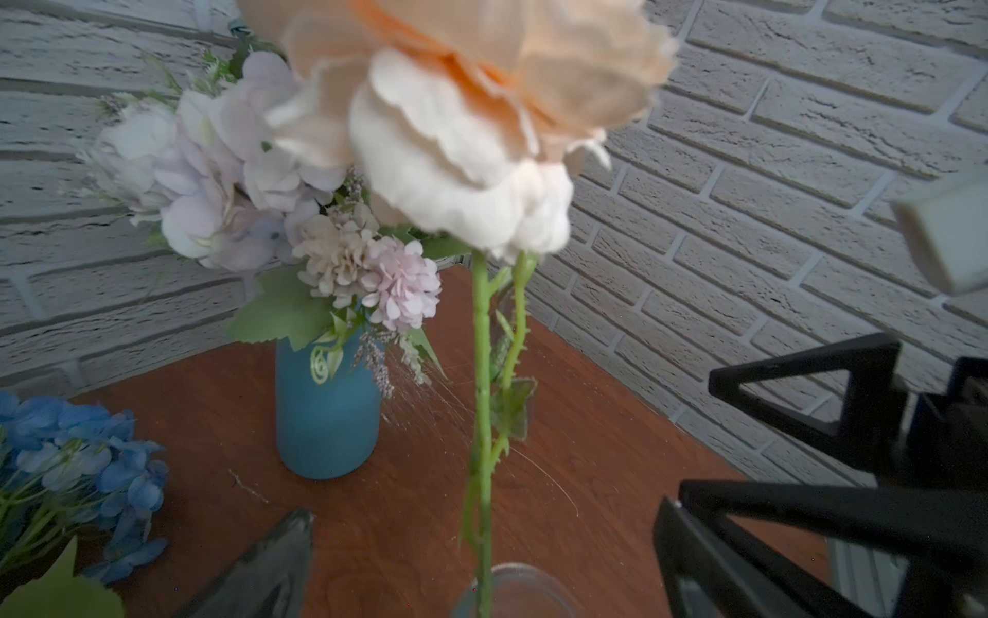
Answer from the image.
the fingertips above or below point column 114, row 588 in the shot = above
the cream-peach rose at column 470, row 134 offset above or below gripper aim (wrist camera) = 9 cm up
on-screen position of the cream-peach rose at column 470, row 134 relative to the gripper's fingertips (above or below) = above
